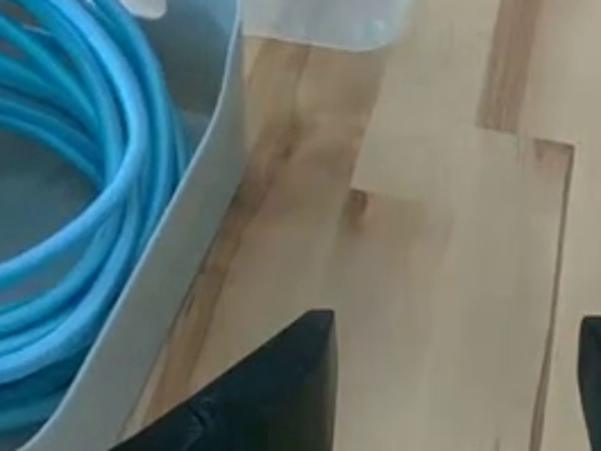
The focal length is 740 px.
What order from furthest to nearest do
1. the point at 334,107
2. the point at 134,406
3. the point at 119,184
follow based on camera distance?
the point at 334,107, the point at 134,406, the point at 119,184

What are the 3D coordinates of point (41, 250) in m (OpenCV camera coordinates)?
(-0.069, 0.007, 0.209)

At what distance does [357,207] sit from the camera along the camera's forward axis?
29.2cm

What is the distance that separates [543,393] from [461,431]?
0.106ft

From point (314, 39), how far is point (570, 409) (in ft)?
0.64

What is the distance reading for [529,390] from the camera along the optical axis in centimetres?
24.8

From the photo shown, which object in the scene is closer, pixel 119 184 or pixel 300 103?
pixel 119 184

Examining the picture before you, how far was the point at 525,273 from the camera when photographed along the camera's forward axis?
0.27 m

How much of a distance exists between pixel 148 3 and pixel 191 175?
9.0 cm

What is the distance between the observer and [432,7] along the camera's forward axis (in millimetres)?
345

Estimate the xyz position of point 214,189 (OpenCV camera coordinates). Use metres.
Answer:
(-0.029, -0.013, 0.265)

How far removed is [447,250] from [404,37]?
0.11 m

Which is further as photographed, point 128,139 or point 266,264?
point 266,264

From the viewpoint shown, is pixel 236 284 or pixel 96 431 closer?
pixel 96 431

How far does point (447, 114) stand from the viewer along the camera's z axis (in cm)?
31.3

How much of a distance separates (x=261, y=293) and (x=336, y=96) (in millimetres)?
98

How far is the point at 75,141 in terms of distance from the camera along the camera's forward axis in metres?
0.28

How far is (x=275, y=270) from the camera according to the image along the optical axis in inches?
11.01

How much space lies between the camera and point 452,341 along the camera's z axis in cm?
26.0

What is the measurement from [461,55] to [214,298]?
0.517 ft

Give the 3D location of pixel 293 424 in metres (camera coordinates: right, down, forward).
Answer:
(0.000, 0.022, 0.081)

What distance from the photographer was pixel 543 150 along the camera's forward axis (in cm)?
30.0

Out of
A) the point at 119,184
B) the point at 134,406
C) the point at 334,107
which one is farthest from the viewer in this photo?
the point at 334,107
